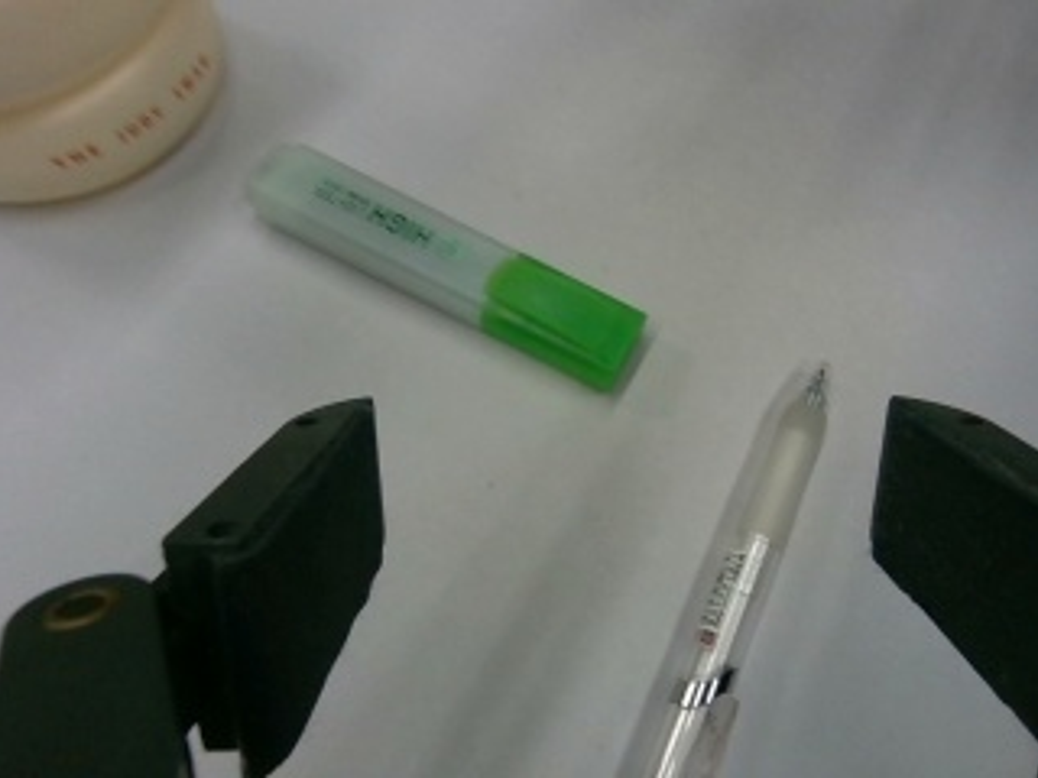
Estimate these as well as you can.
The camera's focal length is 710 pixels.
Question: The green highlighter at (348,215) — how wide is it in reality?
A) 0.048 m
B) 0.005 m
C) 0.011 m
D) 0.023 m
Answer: D) 0.023 m

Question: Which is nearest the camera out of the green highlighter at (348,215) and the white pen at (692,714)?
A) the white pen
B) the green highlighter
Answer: A) the white pen

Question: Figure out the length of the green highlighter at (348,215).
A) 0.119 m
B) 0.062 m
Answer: A) 0.119 m

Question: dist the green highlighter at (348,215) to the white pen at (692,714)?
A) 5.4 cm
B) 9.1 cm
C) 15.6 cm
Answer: C) 15.6 cm

